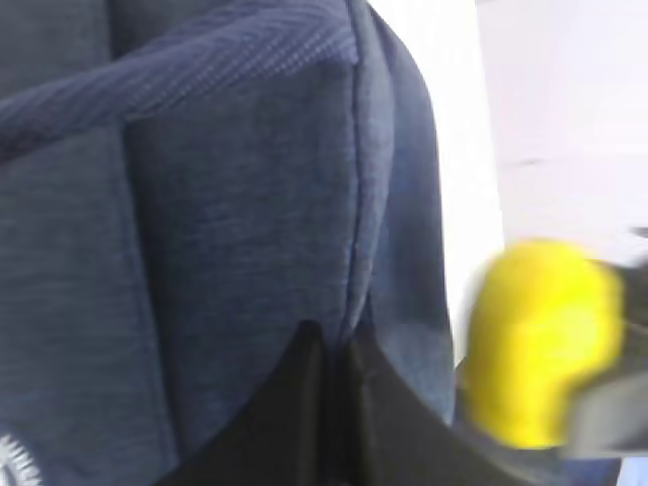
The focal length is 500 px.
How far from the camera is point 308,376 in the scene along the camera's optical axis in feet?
0.297

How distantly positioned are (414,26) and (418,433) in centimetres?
50.4

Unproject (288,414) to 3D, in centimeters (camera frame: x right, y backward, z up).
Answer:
(-0.6, -7.9, -3.0)

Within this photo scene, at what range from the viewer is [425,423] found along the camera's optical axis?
0.252 ft

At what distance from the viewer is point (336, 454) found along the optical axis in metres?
0.099

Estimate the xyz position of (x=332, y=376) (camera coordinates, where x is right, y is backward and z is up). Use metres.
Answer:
(0.002, -0.105, -0.031)

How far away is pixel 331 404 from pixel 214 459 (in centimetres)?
3.8

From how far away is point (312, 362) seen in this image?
3.75 inches

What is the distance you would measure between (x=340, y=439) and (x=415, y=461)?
0.037 meters

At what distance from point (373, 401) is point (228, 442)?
0.025 metres

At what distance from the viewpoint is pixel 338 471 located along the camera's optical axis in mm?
98

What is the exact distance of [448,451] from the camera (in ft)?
0.227

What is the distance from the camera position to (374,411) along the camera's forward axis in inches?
3.14

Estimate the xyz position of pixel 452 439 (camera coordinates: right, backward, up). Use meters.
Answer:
(0.019, -0.073, -0.031)

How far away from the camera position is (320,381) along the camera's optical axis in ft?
0.307

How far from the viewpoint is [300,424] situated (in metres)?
0.076
